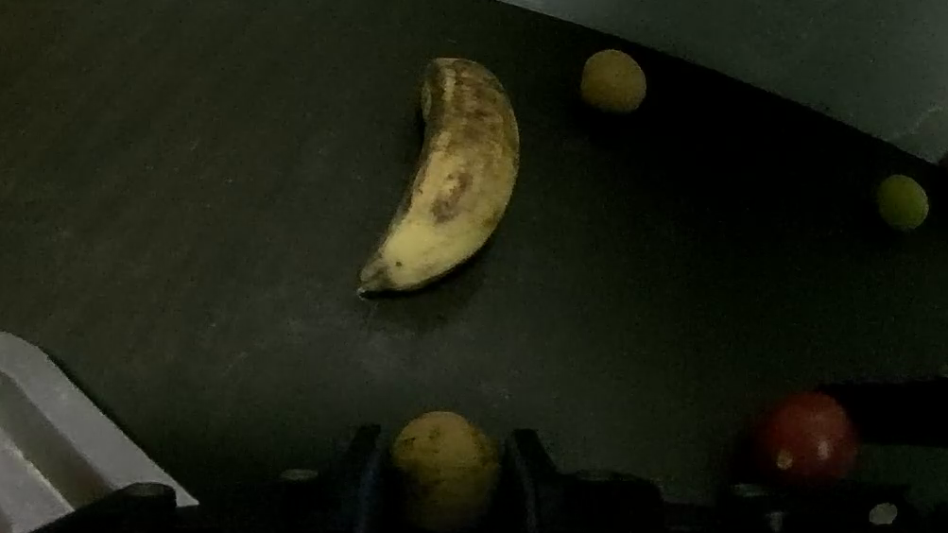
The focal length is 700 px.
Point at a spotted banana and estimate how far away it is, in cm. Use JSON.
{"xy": [452, 180], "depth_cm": 19.7}
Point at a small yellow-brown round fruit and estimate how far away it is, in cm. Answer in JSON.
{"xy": [444, 453], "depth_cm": 14.5}
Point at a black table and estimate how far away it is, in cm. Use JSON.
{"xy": [108, 152], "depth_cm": 22.3}
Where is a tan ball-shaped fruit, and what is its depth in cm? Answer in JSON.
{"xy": [614, 80], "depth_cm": 26.1}
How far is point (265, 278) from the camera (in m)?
0.201
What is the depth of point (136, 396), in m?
0.170
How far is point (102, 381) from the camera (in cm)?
17.1
